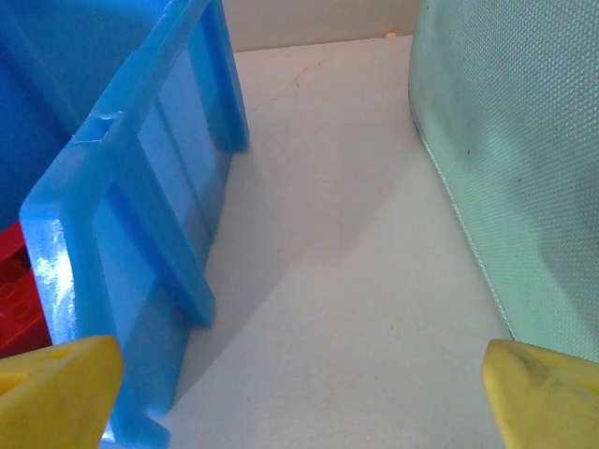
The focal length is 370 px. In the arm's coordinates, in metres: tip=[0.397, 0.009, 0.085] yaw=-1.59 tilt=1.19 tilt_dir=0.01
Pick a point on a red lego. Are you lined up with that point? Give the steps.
Red lego: at (23, 329)
Spot straight below the gripper: (317, 425)
Offset right in the image ≈ -0.131 m
Offset up in the image ≈ 0.036 m
Image right, in the arm's axes = (cos(yaw), sin(yaw)) = (cos(-1.59), sin(-1.59)) = (-0.019, -1.000)
Image up, in the arm's axes = (-sin(yaw), cos(yaw)) = (1.000, -0.019)
Move = offset right × image right + offset up × image up = -0.131 × (-0.019, -1.000) + 0.036 × (1.000, -0.019) = (0.038, 0.130) m
Goal = tip + move = (0.397, 0.009) + (0.038, 0.130) = (0.435, 0.139) m
Length of the move = √(0.038² + 0.130²) = 0.135 m
Lined up (within 0.02 m)? 0.135 ≥ 0.02, so no
